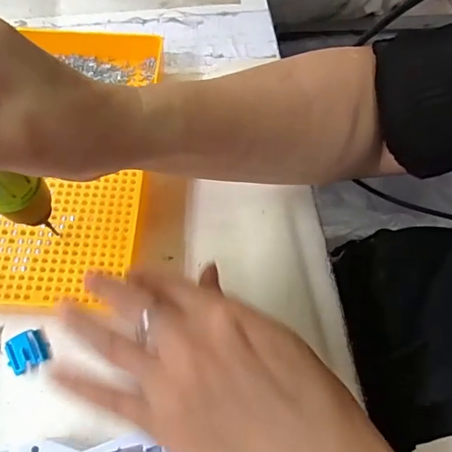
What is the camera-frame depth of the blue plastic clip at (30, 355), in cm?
31.7
